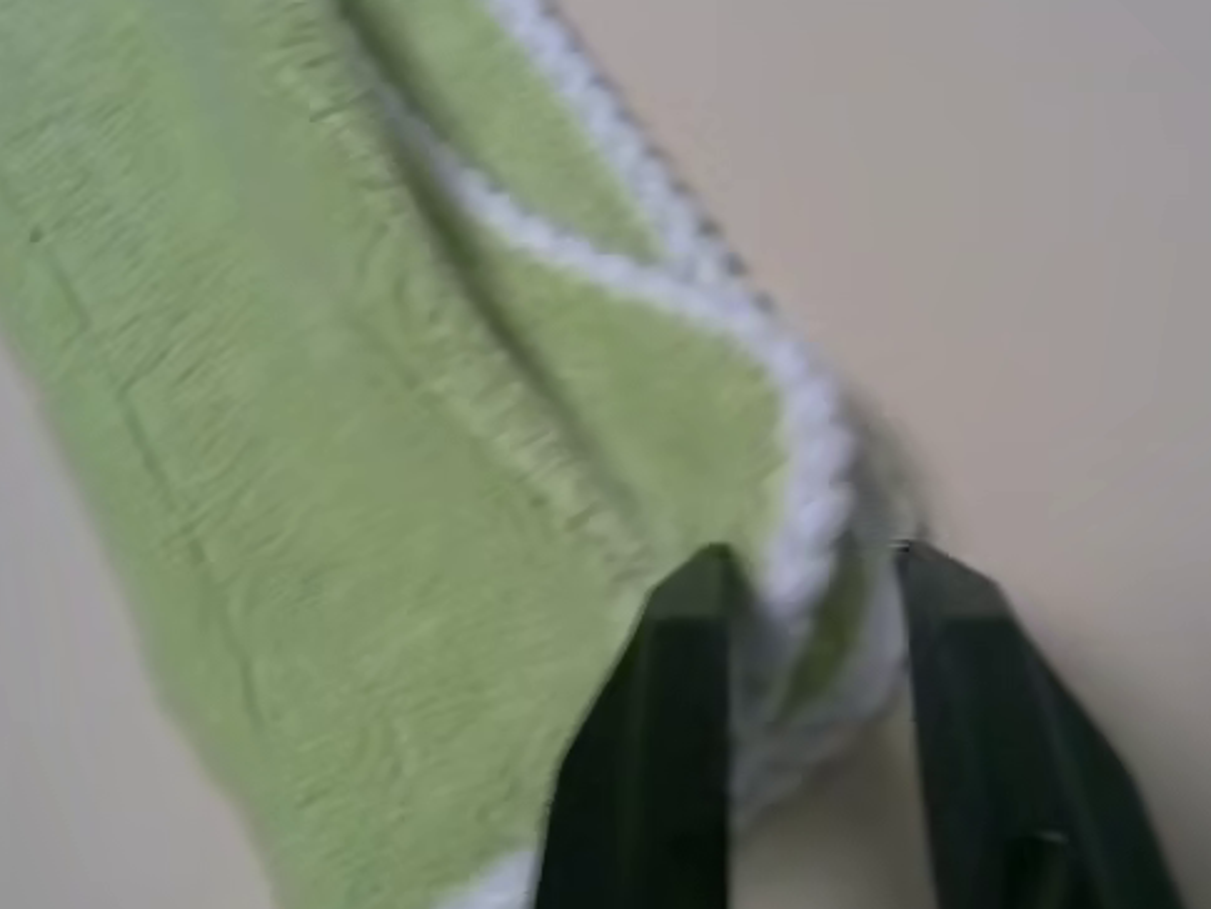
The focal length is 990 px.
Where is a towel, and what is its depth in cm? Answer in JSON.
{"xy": [408, 373], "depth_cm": 16.6}
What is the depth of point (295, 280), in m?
0.173
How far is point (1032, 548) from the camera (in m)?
0.177
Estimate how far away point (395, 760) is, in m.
0.159
